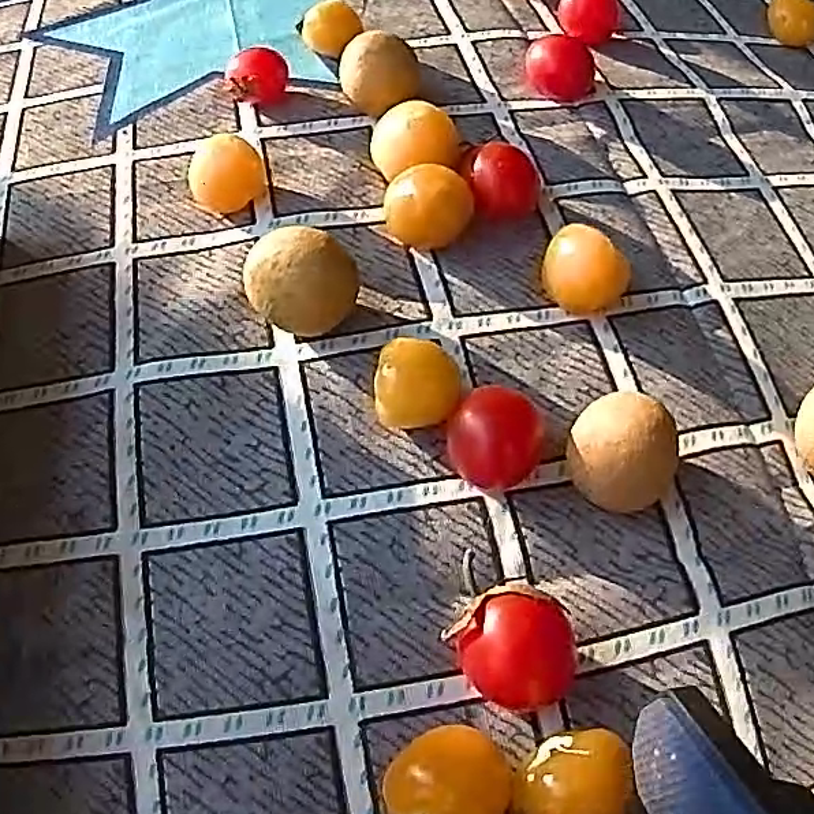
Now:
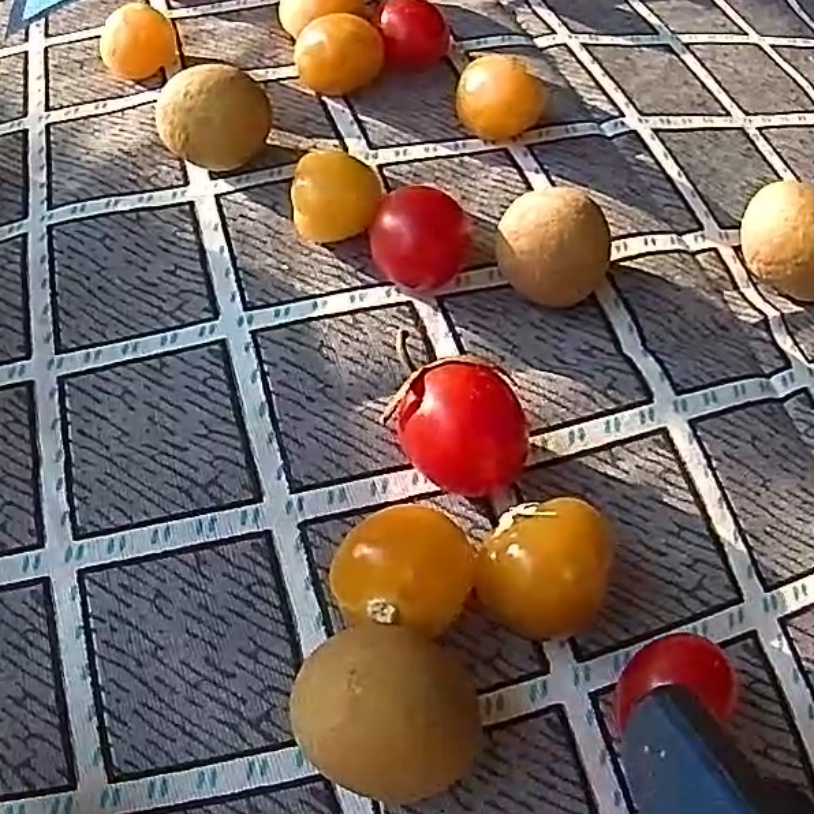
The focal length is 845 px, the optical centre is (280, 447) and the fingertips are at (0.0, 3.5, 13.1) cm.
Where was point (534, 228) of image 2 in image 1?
[605, 435]
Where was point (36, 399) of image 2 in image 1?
[120, 575]
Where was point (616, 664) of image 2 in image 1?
out of view
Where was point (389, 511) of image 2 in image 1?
[441, 724]
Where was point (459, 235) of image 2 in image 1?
[532, 440]
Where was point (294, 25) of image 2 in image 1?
[385, 166]
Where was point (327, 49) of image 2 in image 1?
[416, 205]
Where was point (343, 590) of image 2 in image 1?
[393, 799]
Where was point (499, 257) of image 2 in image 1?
[569, 456]
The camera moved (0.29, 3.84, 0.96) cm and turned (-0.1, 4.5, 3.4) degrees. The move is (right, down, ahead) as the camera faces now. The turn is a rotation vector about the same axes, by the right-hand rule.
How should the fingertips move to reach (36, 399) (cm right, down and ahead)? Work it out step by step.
Match in image 1: (120, 575)
Lens distortion: small
With the camera's turn undone = (120, 575) rotated by (0.1, -4.5, -3.4) degrees = (58, 587)
Parallax in y = 587 - 399 = 188 px
Pixels from centre = 587 - 447 = 140 px
Depth = (focal length * move down - pixels from centre * move ahead) / parallax = (845 * 3.84 - 140 * 0.96) / 188 = (3244.8 - 134.4) / 188 = 3110.4 / 188 = 16.5 cm
Right of the camera = (x - centre x) * depth / focal length = (36 - 280) * 16.5 / 845 = -4.8 cm
Down from the camera = (y - centre y) * depth / focal length = (399 - 447) * 16.5 / 845 = -0.9 cm
Offset = (right, down, depth) - fingertips = (-4.8, -0.9, 16.5) - (0.0, 3.5, 13.1) = (-4.8, -4.4, 3.4) cm
If I closed now, would that point be between the fingertips? no
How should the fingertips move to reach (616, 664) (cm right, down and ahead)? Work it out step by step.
Match in image 1: out of view, so can't triangulate
Estimated depth ~ 13.0 cm
Right of the camera ~ 5.6 cm
Down from the camera ~ 3.6 cm
Offset = (right, down, depth) - fingertips = (5.6, 3.6, 13.0) - (0.0, 3.5, 13.1) = (5.6, 0.1, -0.1) cm
If I closed now, would that point be between the fingertips? no
